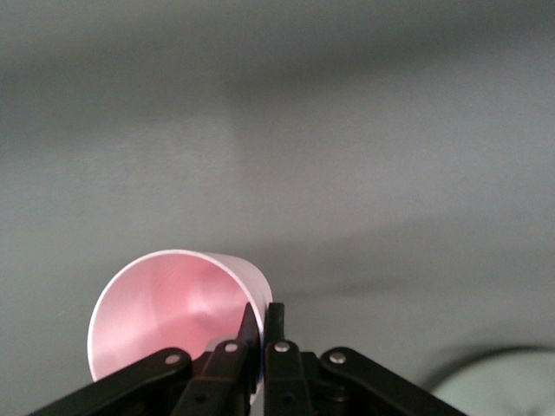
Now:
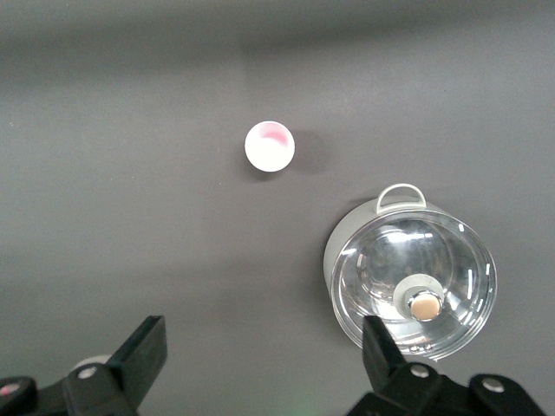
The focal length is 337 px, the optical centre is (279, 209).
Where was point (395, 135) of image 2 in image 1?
[529, 229]
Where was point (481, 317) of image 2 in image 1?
out of view
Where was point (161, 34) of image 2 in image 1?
[91, 74]
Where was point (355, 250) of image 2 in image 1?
out of view
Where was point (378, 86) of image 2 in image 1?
[491, 140]
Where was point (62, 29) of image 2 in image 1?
out of view
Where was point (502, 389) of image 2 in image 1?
on the gripper
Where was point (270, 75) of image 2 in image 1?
[285, 133]
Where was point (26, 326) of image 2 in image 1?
out of view
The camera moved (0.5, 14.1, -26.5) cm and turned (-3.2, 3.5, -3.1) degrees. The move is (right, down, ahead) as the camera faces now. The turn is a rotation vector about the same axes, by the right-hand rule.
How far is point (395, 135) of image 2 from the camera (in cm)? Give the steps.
Match in image 1: (529, 229)
Lens distortion: small
Corrected for the turn = (529, 229) rotated by (3.2, -3.5, 3.1) degrees = (497, 222)
Parallax in x = 497 - 395 = 102 px
Pixels from centre = 497 - 279 = 218 px
Depth = (focal length * move right - pixels from centre * move ahead) / parallax = (337 * 0.5 - 218 * (-26.5)) / 102 = (168.5 - (-5777)) / 102 = 5945.5 / 102 = 58.3 cm
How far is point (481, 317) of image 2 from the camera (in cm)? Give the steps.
Match in image 1: out of view, so can't triangulate
Depth: about 50.0 cm
